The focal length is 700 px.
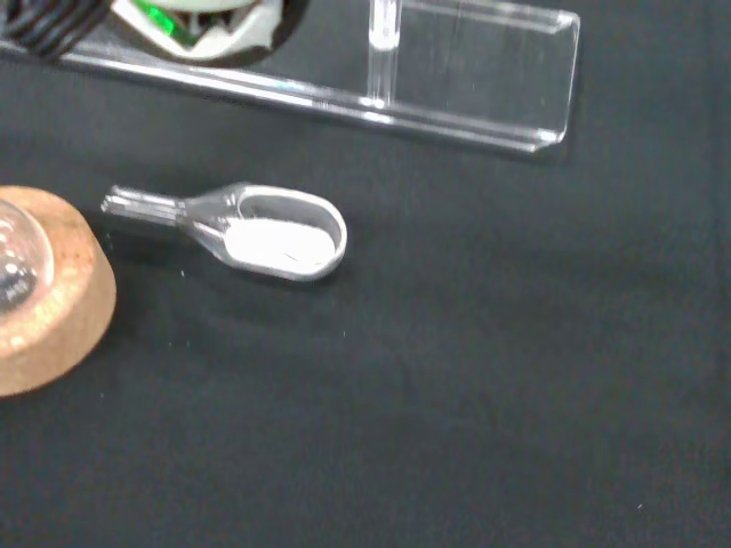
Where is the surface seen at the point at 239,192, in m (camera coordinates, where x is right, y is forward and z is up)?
(-0.055, 0.296, 0.035)

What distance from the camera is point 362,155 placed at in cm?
33.3

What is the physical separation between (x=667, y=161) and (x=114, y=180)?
260mm

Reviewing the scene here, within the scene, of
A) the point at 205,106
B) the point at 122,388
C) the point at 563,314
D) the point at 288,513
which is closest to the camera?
the point at 288,513

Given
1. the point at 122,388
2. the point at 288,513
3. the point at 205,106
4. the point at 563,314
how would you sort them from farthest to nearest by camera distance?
1. the point at 205,106
2. the point at 563,314
3. the point at 122,388
4. the point at 288,513

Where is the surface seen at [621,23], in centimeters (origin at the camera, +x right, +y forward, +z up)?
(14.1, 39.3, 14.1)

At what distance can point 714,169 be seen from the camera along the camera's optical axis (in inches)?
13.28

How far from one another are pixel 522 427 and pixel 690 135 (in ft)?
0.602

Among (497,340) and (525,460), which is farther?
(497,340)

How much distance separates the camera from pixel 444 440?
0.260 meters

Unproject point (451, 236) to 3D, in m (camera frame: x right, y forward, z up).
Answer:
(0.037, 0.310, 0.017)

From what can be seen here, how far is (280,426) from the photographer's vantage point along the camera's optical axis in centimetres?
26.0

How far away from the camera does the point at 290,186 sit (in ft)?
1.053

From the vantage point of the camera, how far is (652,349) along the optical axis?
28.4cm

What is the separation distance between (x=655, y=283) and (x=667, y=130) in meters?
0.094

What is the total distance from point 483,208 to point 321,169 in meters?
0.078

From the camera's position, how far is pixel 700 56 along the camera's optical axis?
380 mm

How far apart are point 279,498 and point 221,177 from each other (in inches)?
5.90

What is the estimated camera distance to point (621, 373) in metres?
0.278

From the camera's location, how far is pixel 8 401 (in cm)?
26.1

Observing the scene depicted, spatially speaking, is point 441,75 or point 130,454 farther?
point 441,75

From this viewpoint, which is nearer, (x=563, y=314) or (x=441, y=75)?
(x=563, y=314)

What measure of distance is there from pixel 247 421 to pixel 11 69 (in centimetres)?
22.6
